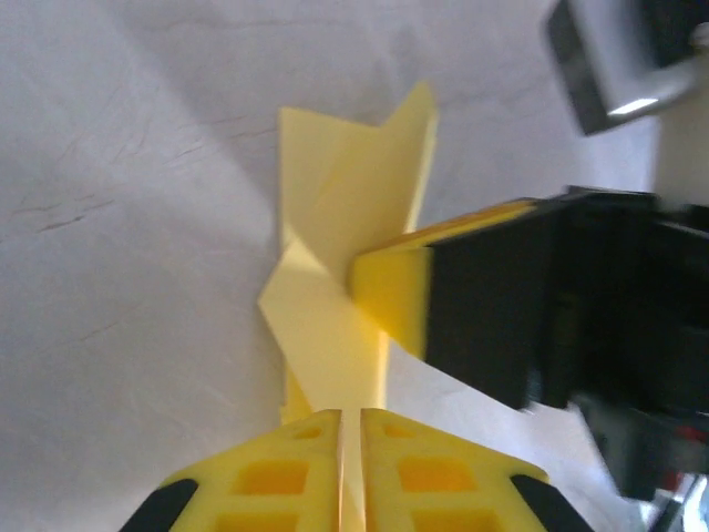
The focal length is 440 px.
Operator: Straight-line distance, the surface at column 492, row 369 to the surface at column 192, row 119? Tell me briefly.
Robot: Best guess: 4.3 in.
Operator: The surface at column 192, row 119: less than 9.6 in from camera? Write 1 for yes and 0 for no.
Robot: 1
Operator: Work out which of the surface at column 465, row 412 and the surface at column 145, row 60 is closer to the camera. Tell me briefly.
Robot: The surface at column 145, row 60 is nearer.
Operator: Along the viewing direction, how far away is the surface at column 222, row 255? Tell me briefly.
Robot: Looks like 5.0 in.
